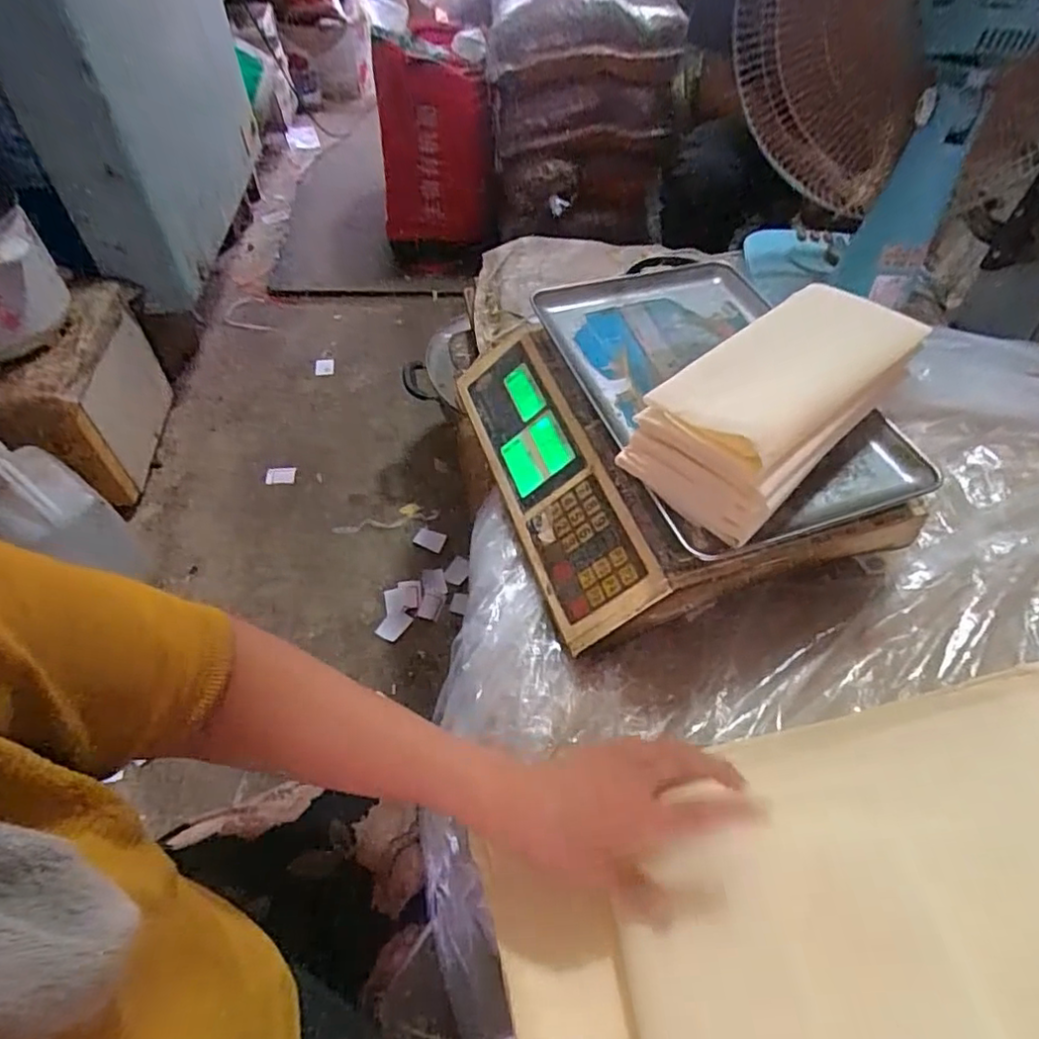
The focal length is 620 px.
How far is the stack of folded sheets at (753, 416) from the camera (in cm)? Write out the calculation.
Edges: (861, 297), (666, 504)
Actual size ≈ 22.7 cm
Size in the image = √((861 − 666)² + (504 − 297)²) = 284 px
Depth = focal length × actual size ÷ size in the image = 620 × 22.7 ÷ 284 = 49.6 cm
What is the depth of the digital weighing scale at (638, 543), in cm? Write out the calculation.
Edges: (540, 592), (930, 461)
Actual size ≈ 39.1 cm
Size in the image = √((930 − 540)² + (592 − 461)²) = 411 px
Depth = focal length × actual size ÷ size in the image = 620 × 39.1 ÷ 411 = 59.0 cm
